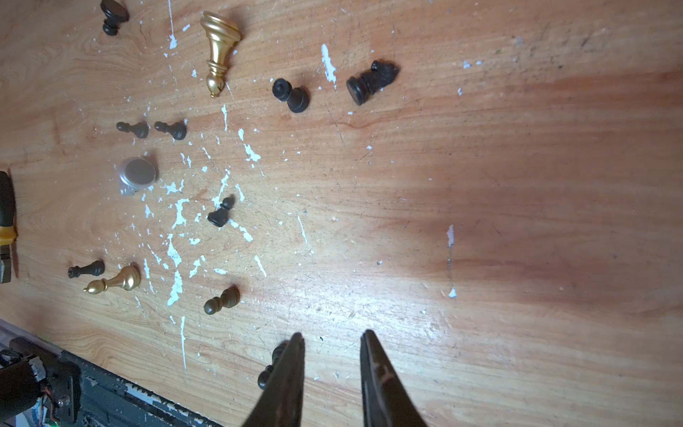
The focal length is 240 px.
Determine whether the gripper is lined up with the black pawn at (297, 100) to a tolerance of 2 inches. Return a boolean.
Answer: False
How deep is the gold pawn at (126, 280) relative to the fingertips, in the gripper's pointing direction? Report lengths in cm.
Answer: 13.5 centimeters.
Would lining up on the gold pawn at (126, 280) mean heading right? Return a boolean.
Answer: False
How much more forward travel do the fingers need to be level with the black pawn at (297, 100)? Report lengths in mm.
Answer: 125 millimeters.
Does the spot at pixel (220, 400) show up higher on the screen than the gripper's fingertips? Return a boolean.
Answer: False.
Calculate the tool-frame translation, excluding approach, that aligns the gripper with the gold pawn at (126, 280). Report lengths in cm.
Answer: Left 22.6 centimeters, down 9.3 centimeters.
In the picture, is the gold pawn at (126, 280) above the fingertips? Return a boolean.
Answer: True.
